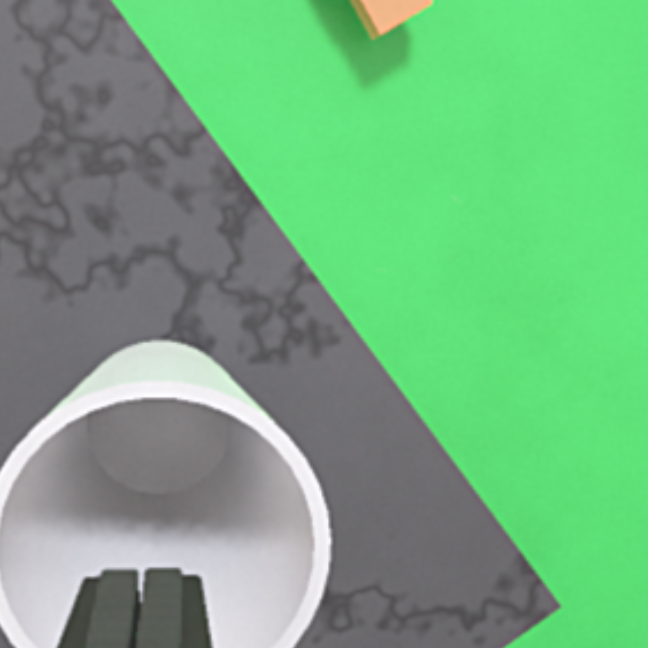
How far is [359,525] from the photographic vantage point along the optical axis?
0.814 feet

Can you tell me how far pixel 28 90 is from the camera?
0.21 metres

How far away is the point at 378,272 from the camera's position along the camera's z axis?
0.779 feet

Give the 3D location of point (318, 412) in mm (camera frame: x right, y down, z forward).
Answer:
(-2, 25, 239)

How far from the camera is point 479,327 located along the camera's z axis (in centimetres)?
24.6

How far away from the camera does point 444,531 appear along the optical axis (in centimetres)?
25.3

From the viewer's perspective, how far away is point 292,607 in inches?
6.49

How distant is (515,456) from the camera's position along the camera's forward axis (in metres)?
0.26

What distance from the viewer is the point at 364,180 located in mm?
231
